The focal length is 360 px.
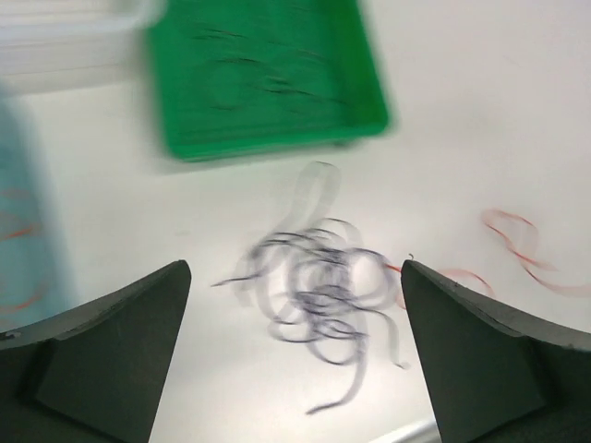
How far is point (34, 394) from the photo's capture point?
2.57 inches

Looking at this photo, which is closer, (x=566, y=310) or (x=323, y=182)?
(x=323, y=182)

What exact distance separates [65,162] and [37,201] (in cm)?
4.7

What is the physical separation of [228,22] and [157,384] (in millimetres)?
436

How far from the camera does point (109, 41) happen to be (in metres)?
0.340

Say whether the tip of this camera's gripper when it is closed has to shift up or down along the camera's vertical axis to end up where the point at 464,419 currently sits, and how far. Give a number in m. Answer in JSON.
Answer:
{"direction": "down", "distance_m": 0.032}

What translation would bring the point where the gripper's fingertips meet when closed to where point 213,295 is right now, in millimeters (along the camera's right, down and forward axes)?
(-73, 52, 233)

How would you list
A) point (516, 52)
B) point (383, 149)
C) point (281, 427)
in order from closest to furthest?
point (281, 427) < point (383, 149) < point (516, 52)

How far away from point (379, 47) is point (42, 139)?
0.417 meters

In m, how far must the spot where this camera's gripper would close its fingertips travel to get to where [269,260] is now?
0.250

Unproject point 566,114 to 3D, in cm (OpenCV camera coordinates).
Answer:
(42.4, -17.3, 52.2)

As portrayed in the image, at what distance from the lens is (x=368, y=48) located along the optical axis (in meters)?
0.395

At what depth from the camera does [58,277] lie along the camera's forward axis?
14.13 inches

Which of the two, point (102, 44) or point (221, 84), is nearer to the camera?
point (102, 44)

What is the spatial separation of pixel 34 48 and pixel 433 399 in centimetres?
40.0

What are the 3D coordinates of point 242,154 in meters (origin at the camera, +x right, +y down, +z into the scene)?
(-0.048, -0.086, 0.413)

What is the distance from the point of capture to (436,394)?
11.2 centimetres

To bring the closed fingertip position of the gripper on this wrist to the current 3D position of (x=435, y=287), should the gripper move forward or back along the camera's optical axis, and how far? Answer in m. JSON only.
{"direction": "back", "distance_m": 0.037}

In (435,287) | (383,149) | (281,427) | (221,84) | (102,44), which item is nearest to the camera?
(435,287)

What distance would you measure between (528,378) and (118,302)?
0.098 m

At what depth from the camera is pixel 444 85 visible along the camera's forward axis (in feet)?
1.594

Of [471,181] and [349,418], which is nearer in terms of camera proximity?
[349,418]

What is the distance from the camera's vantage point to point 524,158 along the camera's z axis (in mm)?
490

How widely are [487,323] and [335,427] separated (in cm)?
36.1

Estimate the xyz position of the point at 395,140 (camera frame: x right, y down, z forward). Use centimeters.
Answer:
(14.2, -11.4, 45.5)

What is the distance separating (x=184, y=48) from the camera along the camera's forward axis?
0.416 m

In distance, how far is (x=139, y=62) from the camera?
40.0 centimetres
